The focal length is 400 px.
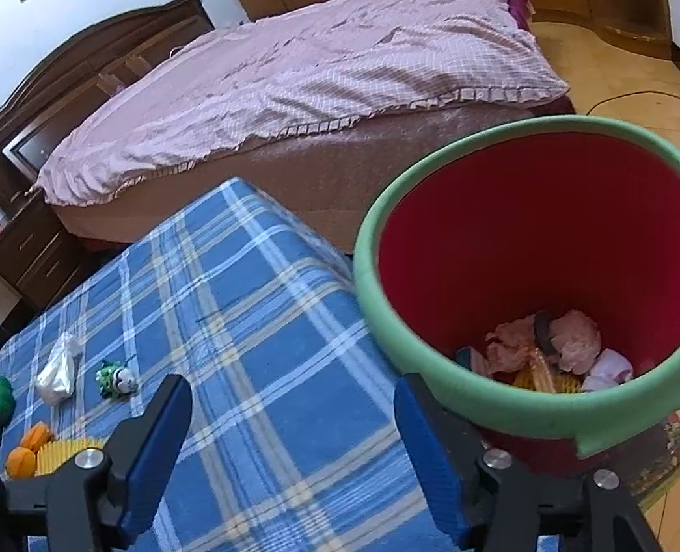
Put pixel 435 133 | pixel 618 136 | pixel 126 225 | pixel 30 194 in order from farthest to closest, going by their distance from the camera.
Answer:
1. pixel 30 194
2. pixel 126 225
3. pixel 435 133
4. pixel 618 136

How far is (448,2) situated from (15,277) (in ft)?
6.548

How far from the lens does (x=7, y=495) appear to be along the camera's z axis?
0.053 m

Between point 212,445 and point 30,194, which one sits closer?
point 212,445

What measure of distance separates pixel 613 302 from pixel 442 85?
44.5cm

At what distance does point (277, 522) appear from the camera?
0.565 feet

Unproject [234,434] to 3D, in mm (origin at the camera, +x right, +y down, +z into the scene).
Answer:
(-61, 95, 219)

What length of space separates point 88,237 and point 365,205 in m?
1.353

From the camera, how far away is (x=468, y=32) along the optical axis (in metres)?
0.637

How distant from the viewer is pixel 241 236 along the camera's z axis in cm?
36.8

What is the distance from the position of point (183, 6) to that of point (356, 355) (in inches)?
122.51

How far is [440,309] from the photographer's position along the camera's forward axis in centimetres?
36.2

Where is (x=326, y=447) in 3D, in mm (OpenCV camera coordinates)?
(-5, 89, 196)

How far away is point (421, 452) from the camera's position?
0.094 m

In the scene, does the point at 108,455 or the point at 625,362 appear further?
the point at 625,362

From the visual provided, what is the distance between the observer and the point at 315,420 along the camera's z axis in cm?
21.0

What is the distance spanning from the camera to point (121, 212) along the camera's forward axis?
123.9cm

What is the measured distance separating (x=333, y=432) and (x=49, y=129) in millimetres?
2252

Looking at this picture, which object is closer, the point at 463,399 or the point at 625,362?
the point at 463,399

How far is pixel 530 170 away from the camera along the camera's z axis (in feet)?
0.997

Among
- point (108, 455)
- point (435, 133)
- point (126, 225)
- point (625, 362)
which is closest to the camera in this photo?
point (108, 455)

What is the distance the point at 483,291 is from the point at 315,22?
154.4 centimetres

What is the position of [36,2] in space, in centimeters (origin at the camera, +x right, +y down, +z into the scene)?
(-171.3, -164.8, 141.0)
